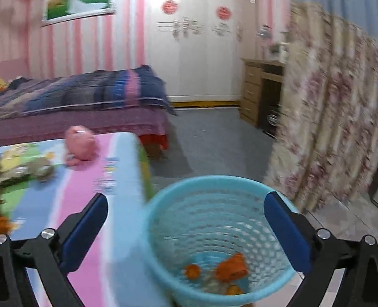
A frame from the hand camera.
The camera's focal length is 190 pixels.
Between the basket near (212,191) and the spot at pixel (94,154), the one that comes first in depth is the basket near (212,191).
Along the camera's viewing axis, the spot at pixel (186,58) is 91.9 inches out.
The spot at pixel (29,83) sits 77.8 inches from the camera.
Depth-wise, of the spot at pixel (86,110) and the spot at pixel (232,217), the nearer is the spot at pixel (232,217).
